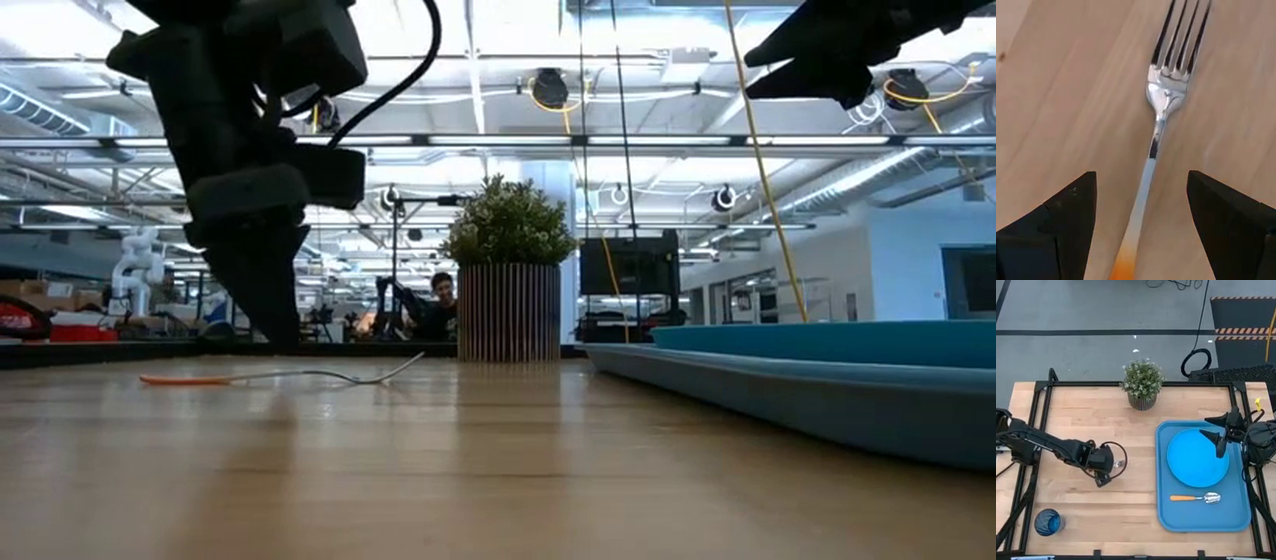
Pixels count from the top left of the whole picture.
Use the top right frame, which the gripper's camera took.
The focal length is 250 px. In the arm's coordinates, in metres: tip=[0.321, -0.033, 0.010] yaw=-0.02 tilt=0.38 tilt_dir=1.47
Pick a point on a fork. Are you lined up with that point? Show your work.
Fork: at (1158, 124)
Where the gripper would land: (1140, 183)
Offset right in the picture ≈ 0.009 m
Offset up in the picture ≈ 0.028 m
Picture right, in the arm's axes = (cos(yaw), sin(yaw)) = (cos(-0.02), sin(-0.02)) = (1.000, -0.020)
Picture up, in the arm's axes = (-sin(yaw), cos(yaw)) = (0.020, 1.000)
Move = offset right × picture right + offset up × picture up = 0.009 × (1.000, -0.020) + 0.028 × (0.020, 1.000) = (0.010, 0.028) m
Goal = tip + move = (0.321, -0.033) + (0.010, 0.028) = (0.331, -0.005) m
Length of the move = √(0.010² + 0.028²) = 0.030 m
Lined up (within 0.02 m)? 0.030 ≥ 0.02, so no
